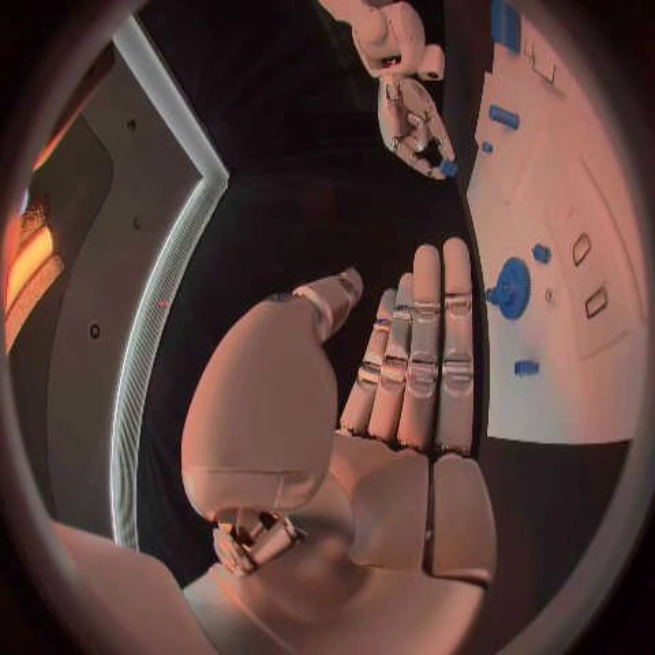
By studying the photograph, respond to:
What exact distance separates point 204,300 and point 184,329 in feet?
0.526

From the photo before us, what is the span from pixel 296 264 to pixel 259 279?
6.61 inches

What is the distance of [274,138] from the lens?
0.926m

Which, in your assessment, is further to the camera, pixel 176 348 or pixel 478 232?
pixel 176 348

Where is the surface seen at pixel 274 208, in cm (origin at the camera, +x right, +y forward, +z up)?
(-27.9, 84.7, 48.3)

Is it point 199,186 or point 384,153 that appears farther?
point 199,186

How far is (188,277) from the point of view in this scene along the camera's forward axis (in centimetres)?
88.6

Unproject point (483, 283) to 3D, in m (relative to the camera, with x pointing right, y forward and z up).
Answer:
(0.263, 0.251, 0.060)

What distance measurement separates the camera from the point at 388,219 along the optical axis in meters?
0.642

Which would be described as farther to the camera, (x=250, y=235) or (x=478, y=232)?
(x=250, y=235)

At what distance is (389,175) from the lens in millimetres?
702

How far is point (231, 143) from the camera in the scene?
38.24 inches

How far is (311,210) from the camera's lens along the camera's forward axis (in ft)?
2.523

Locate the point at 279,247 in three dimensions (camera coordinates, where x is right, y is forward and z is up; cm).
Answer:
(-21.9, 75.6, 27.4)

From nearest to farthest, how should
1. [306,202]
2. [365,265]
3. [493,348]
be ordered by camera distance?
1. [493,348]
2. [365,265]
3. [306,202]

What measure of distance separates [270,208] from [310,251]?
376 millimetres

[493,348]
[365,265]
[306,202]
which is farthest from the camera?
[306,202]

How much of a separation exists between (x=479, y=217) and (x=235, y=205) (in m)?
1.207

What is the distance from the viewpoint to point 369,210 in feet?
2.231

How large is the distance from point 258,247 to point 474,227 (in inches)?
31.81

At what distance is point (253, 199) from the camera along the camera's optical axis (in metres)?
0.932

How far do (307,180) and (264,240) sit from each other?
344mm

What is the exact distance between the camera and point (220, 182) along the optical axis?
3.589ft
